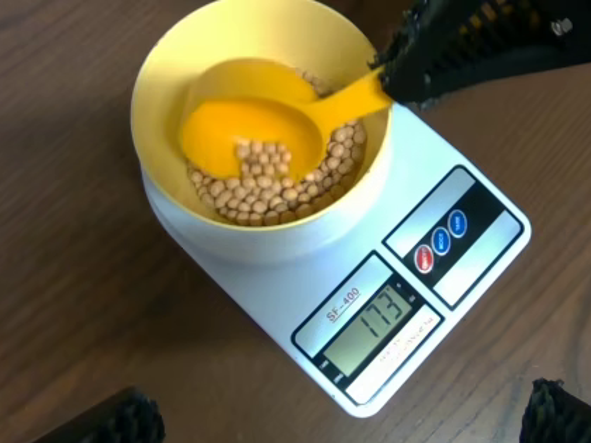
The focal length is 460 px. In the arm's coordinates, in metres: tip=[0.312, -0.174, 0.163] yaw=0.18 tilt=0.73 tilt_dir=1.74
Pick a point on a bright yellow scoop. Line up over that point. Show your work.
Bright yellow scoop: pixel (253, 103)
Where the gripper would land: (340, 394)
Error right in the picture: about -0.038 m
Error up in the picture: about 0.121 m
Picture right, in the arm's axes = (cos(yaw), sin(yaw)) = (cos(0.18), sin(0.18)) = (0.984, 0.179)
Picture up, in the arm's axes = (-sin(yaw), cos(yaw)) = (-0.179, 0.984)
Move = error right * picture right + error up * picture up = -0.038 * (0.984, 0.179) + 0.121 * (-0.179, 0.984) = (-0.059, 0.112) m
Target = tip + move = (0.312, -0.174) + (-0.059, 0.112) = (0.253, -0.062) m
Length of the move = sqrt((-0.059)^2 + 0.112^2) = 0.127 m
Lined up before moving (within 0.02 m)? 0.127 >= 0.02, so no
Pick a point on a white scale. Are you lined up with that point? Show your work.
White scale: pixel (373, 297)
Where the gripper would land: (340, 394)
Error right in the picture: about 0.018 m
Error up in the picture: about 0.053 m
Picture right, in the arm's axes = (cos(yaw), sin(yaw)) = (cos(0.18), sin(0.18)) = (0.984, 0.179)
Picture up, in the arm's axes = (-sin(yaw), cos(yaw)) = (-0.179, 0.984)
Move = error right * picture right + error up * picture up = 0.018 * (0.984, 0.179) + 0.053 * (-0.179, 0.984) = (0.008, 0.055) m
Target = tip + move = (0.312, -0.174) + (0.008, 0.055) = (0.320, -0.119) m
Length of the move = sqrt(0.008^2 + 0.055^2) = 0.056 m
Lined up (within 0.02 m)? 0.056 >= 0.02, so no
